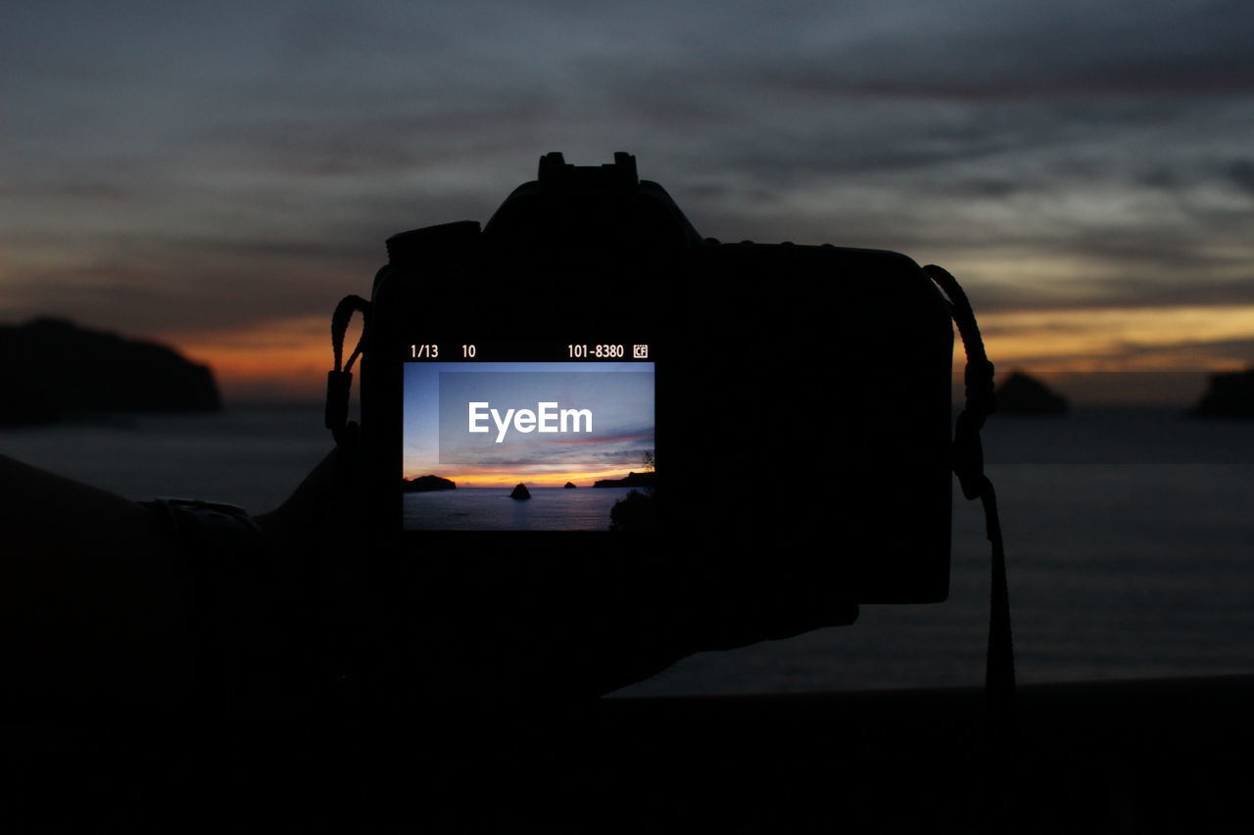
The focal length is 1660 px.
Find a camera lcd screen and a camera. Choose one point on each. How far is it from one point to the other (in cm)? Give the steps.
Camera lcd screen: pixel (527, 439), depth: about 39.4 cm
Camera: pixel (657, 394), depth: about 40.4 cm
Difference across the image: about 3.3 cm
Depth difference = 40.4 - 39.4 = 1.0 cm
Distance = sqrt(difference across the image^2 + depth difference^2) = sqrt(3.3^2 + 1.0^2) = 3.4 cm
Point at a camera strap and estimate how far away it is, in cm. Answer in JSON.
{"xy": [988, 498], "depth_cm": 40.4}
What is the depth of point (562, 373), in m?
0.399
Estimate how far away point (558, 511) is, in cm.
40.2
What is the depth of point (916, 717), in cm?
43.5
